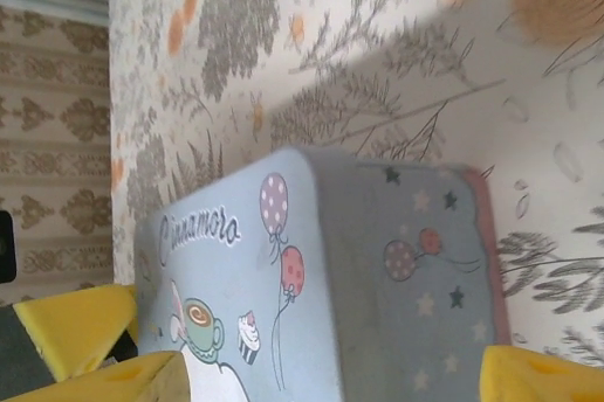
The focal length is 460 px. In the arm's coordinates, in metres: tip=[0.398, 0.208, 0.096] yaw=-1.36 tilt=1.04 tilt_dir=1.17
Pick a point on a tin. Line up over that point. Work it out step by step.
Tin: pixel (336, 303)
Going straight down, the gripper lands at: (548, 319)
Error right in the picture ≈ -0.010 m
Error up in the picture ≈ 0.011 m
Picture right, in the arm's axes = (cos(yaw), sin(yaw)) = (cos(-1.36), sin(-1.36)) = (0.209, -0.978)
Picture up, in the arm's axes = (-sin(yaw), cos(yaw)) = (0.978, 0.209)
Move = error right · picture right + error up · picture up = -0.010 · (0.209, -0.978) + 0.011 · (0.978, 0.209) = (0.009, 0.012) m
New position = tip + move = (0.398, 0.208) + (0.009, 0.012) = (0.407, 0.220) m
Distance to move = √(0.009² + 0.012²) = 0.015 m
Lined up before moving (within 0.02 m)? 0.015 < 0.02, so yes
